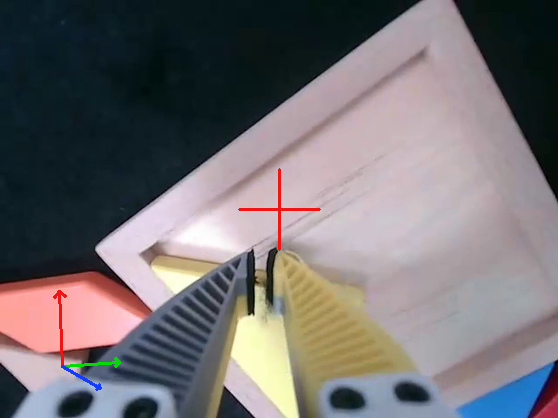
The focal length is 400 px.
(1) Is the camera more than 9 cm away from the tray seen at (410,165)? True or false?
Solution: True.
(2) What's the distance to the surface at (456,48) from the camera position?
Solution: Roughly 10.6 cm.
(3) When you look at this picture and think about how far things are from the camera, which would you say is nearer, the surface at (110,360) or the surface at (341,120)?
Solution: The surface at (110,360).
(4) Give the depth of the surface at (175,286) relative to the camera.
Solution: Roughly 12.9 cm.
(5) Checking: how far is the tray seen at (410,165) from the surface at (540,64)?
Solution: Roughly 4.3 cm.
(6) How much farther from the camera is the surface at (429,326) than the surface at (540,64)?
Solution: Roughly 3.2 cm.
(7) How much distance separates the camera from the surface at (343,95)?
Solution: Roughly 10.8 cm.
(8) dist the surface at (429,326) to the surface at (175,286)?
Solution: Roughly 8.8 cm.
